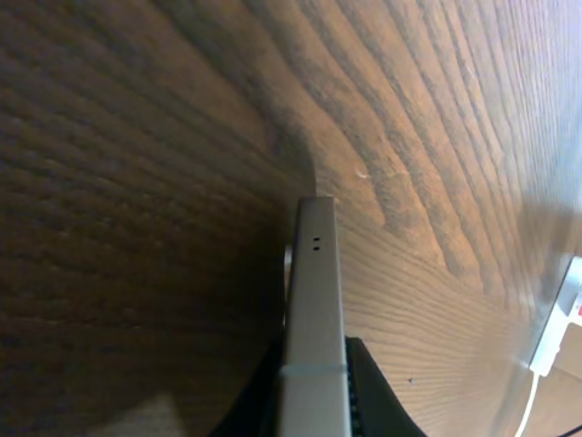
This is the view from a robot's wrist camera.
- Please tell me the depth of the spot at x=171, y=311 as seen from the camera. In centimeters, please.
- Around 7.9 cm.
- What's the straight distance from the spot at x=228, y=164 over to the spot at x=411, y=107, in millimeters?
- I get 69 mm.
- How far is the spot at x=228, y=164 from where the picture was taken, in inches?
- Close to 3.1 in.
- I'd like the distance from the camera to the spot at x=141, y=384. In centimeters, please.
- Roughly 8.0 cm.
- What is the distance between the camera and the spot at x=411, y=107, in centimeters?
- Maybe 12.1 cm.
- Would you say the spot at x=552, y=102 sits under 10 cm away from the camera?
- no
